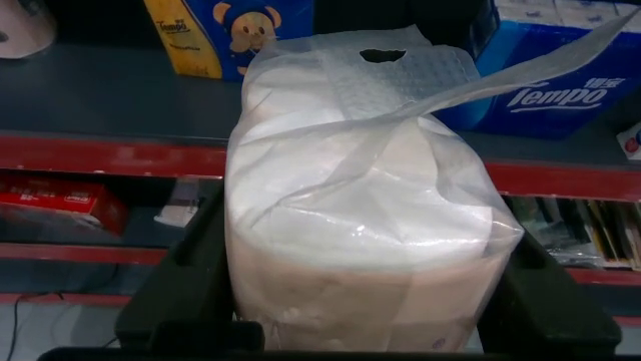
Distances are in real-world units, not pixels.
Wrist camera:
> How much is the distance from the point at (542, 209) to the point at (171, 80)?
approx. 82.6 cm
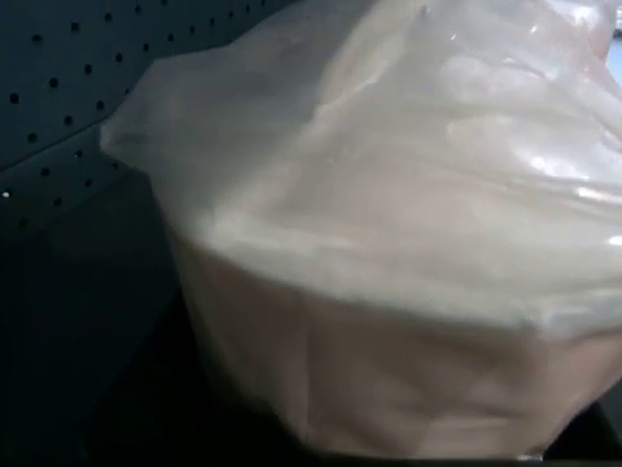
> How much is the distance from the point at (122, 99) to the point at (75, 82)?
approx. 3.8 cm
